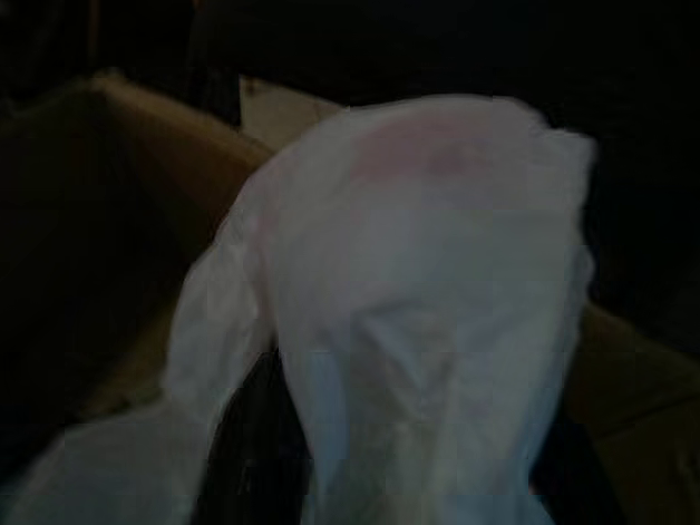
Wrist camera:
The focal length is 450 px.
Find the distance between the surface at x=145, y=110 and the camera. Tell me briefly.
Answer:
Its depth is about 280 mm.
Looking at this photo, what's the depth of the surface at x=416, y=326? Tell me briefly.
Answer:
Estimated at 64 mm.
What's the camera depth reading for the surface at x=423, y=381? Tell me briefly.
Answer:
63 mm.
